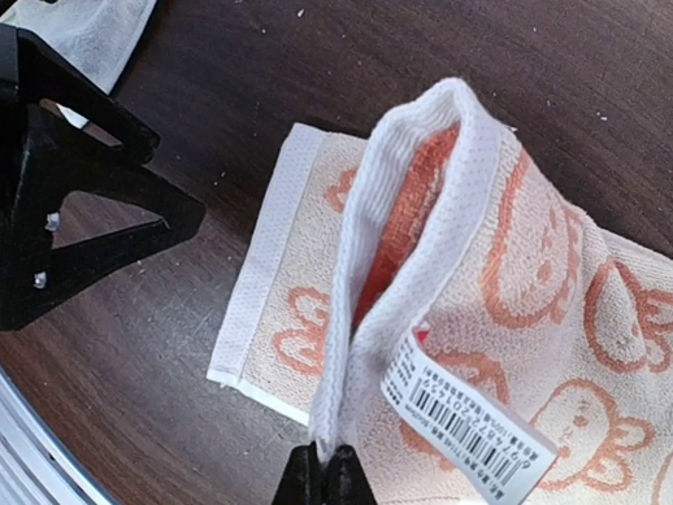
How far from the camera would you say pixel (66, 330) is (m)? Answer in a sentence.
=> Pixel (66, 330) is at a depth of 0.222 m.
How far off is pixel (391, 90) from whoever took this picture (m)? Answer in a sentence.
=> Pixel (391, 90) sits 0.194 m from the camera.
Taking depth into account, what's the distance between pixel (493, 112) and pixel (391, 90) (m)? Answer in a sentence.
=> Pixel (493, 112) and pixel (391, 90) are 0.048 m apart.
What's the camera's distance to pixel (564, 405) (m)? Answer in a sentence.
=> The estimated depth of pixel (564, 405) from the camera is 0.149 m.
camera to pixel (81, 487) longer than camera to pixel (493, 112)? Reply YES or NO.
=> YES
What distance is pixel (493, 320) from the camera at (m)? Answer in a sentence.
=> The camera is separated from pixel (493, 320) by 0.116 m.
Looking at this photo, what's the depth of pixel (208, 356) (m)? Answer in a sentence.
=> The estimated depth of pixel (208, 356) from the camera is 0.204 m.
